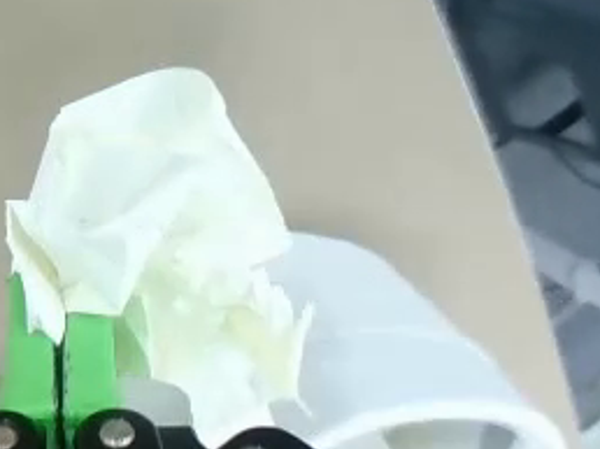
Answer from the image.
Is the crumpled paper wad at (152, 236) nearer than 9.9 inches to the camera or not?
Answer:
Yes.
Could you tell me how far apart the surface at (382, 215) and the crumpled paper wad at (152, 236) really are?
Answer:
9.5 inches.
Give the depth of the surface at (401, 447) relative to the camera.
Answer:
14.3 inches.
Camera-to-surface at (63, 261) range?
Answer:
5.4 inches.
